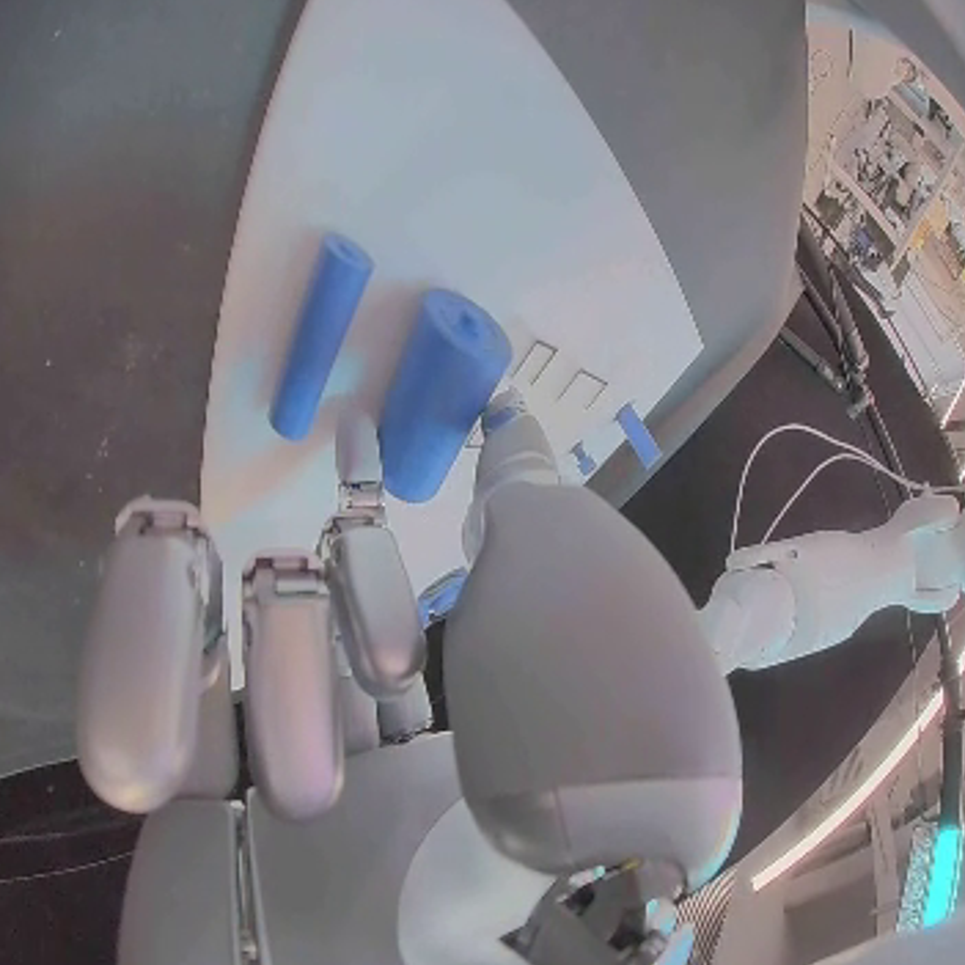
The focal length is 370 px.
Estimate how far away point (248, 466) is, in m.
0.128
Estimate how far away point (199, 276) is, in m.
0.076
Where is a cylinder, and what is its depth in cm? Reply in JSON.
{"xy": [452, 358], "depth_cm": 10.5}
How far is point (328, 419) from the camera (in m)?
0.133
